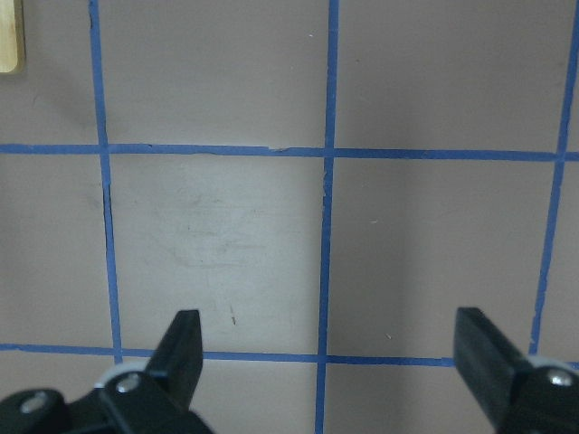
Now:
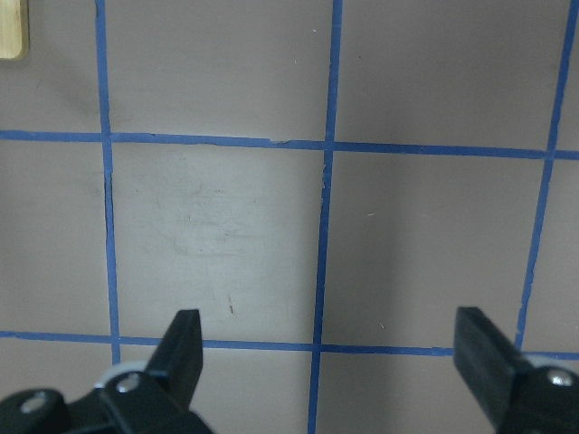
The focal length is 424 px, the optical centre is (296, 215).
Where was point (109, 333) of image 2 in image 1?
[111, 345]
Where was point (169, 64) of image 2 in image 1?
[165, 74]
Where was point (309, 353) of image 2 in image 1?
[315, 364]
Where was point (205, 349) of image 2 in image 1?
[207, 359]
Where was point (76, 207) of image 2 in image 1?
[75, 220]
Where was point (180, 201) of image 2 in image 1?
[179, 211]
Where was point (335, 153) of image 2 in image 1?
[335, 160]
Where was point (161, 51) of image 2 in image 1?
[156, 61]
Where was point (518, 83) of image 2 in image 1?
[525, 83]
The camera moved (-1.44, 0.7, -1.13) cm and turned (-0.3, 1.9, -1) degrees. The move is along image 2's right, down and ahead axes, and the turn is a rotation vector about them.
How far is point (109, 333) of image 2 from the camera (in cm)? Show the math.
Match in image 1: (111, 345)
Lens distortion: small
With the camera's turn undone = (111, 345) rotated by (0.3, -1.9, 1) degrees = (92, 341)
Disparity in x = 92 − 109 = -17 px
Pixels from centre = 92 − 296 = -204 px
Depth = (focal length × move right − pixels from centre × move ahead) ÷ disparity = (424 × (-1.44) − (-204) × (-1.13)) ÷ (-17) = (-610.56 − 230.52) ÷ (-17) = -841.08 ÷ (-17) = 49.5 cm
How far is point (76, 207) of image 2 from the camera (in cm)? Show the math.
Match in image 1: (75, 220)
Lens distortion: small
With the camera's turn undone = (75, 220) rotated by (0.3, -1.9, 1) degrees = (57, 214)
Disparity in x = 57 − 76 = -19 px
Pixels from centre = 57 − 296 = -239 px
Depth = (focal length × move right − pixels from centre × move ahead) ÷ disparity = (424 × (-1.44) − (-239) × (-1.13)) ÷ (-19) = (-610.56 − 270.07) ÷ (-19) = -880.63 ÷ (-19) = 46.3 cm
